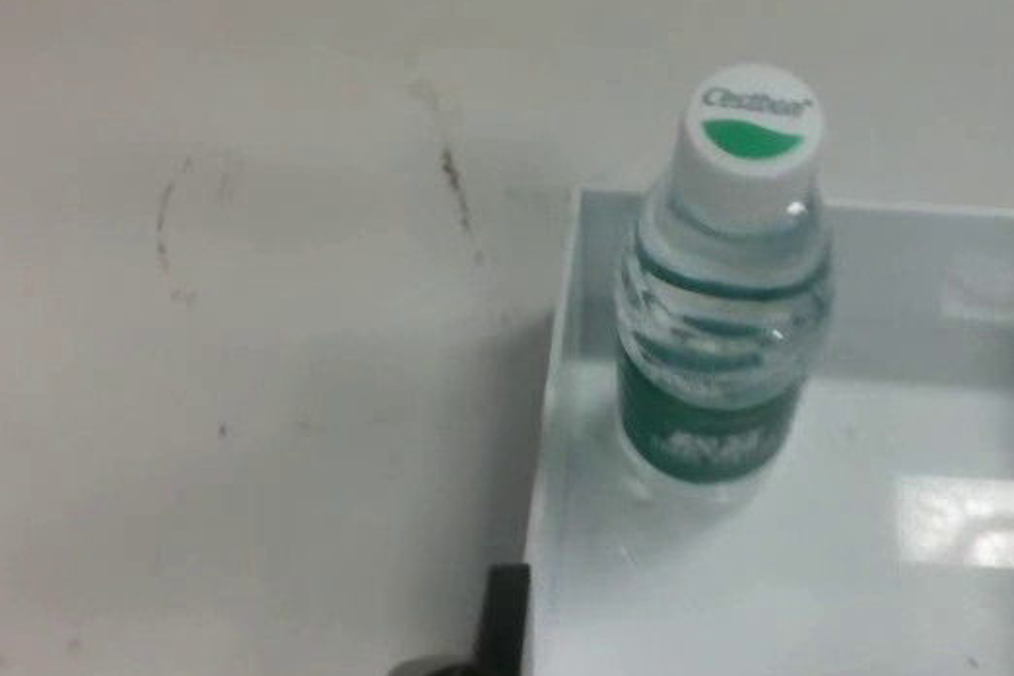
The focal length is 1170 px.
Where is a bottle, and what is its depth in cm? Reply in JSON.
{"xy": [727, 263], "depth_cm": 30.1}
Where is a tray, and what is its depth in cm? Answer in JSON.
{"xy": [838, 628], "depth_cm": 39.6}
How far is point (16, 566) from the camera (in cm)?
41.2
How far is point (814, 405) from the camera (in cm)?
42.8
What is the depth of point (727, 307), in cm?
30.8
